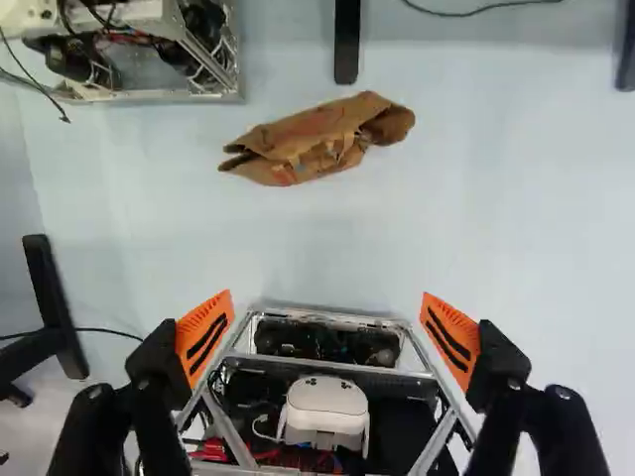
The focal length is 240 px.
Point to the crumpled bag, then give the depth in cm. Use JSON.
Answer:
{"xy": [309, 144], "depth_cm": 46.1}

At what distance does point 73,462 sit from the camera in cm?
7.4

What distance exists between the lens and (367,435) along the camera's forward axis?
454 mm

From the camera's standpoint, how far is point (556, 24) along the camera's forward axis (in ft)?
2.142

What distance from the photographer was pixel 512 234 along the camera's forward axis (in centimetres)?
80.6

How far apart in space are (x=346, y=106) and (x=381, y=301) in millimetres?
635

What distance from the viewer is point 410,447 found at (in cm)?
45.6

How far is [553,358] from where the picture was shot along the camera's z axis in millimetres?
921

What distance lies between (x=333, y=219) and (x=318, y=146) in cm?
34.5

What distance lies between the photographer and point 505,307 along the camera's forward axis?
0.872 meters

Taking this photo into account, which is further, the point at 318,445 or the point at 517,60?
the point at 517,60

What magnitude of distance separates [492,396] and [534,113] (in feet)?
3.154

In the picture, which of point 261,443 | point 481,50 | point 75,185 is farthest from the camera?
point 75,185

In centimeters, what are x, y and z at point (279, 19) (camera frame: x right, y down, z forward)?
(-13.3, -64.5, 66.2)

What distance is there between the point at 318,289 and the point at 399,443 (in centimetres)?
49.2

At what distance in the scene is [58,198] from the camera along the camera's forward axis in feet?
2.618

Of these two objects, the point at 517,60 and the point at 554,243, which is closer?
the point at 517,60

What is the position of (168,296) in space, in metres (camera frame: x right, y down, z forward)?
(-0.586, 0.182, 0.874)
